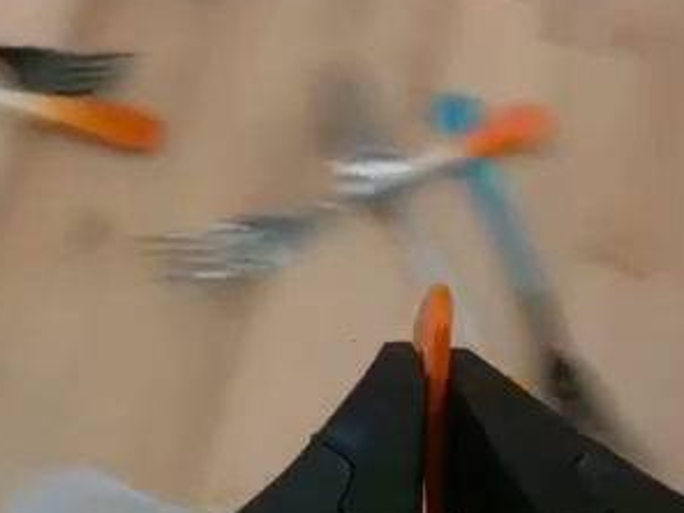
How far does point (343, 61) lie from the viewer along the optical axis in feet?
1.229

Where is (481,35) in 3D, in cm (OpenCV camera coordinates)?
(7.4, -11.7, 39.4)

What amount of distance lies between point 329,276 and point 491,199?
3.46 inches

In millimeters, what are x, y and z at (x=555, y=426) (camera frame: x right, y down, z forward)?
(23, 18, 79)

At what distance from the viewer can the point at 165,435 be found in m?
0.293

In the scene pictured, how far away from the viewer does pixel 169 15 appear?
0.371 metres

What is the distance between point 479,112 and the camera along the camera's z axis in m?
0.374

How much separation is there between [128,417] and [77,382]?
25mm

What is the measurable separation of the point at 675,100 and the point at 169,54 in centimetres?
26.5

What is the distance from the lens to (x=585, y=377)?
325mm

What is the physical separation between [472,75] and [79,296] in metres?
0.219

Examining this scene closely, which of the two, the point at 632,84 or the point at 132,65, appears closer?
the point at 132,65

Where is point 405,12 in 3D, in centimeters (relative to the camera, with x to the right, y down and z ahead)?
(3.4, -12.9, 39.3)

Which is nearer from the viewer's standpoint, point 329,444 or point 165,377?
point 329,444

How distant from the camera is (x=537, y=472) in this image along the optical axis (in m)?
0.068

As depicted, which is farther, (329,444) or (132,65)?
(132,65)

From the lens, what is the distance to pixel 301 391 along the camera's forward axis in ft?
1.008

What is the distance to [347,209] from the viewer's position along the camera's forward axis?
34.2cm

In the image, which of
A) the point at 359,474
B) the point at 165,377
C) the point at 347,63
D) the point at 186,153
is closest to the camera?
the point at 359,474

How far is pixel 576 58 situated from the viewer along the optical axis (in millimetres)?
397

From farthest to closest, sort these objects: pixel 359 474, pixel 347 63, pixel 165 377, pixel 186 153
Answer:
1. pixel 347 63
2. pixel 186 153
3. pixel 165 377
4. pixel 359 474

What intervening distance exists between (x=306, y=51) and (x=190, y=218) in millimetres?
107
